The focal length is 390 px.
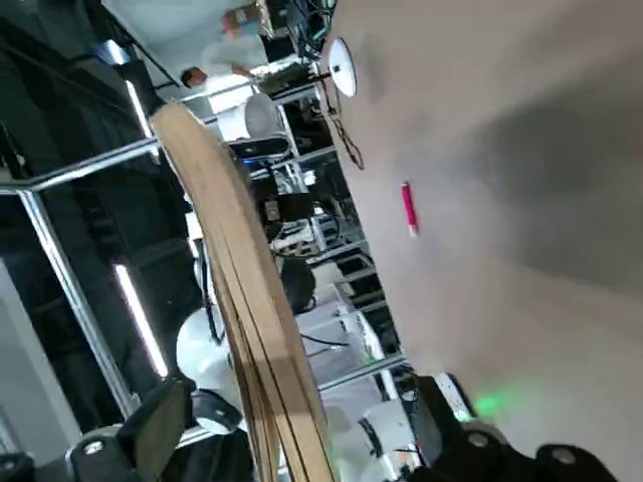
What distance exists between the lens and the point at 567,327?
0.43 m

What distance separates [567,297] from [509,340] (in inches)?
7.76

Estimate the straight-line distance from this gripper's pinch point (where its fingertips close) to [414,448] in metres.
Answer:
0.98

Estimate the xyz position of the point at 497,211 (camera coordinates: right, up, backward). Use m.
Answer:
(0.224, 0.040, -0.496)

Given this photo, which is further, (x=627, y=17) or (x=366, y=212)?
(x=366, y=212)

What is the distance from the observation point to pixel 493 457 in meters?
0.09

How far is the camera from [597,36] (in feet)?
0.91

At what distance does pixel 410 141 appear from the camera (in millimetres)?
721

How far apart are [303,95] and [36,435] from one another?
2.54m

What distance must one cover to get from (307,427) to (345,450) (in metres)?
0.90

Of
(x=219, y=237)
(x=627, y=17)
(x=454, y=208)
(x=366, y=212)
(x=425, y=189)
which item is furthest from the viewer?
(x=366, y=212)

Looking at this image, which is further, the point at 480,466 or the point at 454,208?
the point at 454,208

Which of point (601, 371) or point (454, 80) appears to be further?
point (454, 80)

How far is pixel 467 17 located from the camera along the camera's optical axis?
0.42m

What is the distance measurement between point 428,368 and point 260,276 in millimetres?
1212

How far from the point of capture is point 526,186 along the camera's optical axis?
0.42m

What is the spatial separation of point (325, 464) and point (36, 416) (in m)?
3.02

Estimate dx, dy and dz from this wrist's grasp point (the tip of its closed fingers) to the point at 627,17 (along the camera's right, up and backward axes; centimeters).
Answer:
(20.8, 20.2, -9.9)

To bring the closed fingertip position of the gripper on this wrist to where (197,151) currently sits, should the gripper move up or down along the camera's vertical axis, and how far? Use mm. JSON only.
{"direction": "up", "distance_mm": 84}

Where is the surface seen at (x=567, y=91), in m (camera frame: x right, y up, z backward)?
(0.203, 0.126, -0.321)

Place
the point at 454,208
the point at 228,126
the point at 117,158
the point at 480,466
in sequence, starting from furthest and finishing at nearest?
the point at 117,158
the point at 228,126
the point at 454,208
the point at 480,466

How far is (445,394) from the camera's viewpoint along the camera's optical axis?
3.126ft

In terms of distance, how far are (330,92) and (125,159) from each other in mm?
817

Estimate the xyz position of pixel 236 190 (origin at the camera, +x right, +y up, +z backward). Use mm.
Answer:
(-28, 17, -126)

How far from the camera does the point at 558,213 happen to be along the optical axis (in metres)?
0.38

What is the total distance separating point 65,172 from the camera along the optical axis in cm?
141.1

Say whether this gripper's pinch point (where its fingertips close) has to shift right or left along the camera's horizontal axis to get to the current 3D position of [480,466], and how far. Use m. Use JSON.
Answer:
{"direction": "right", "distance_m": 0.043}
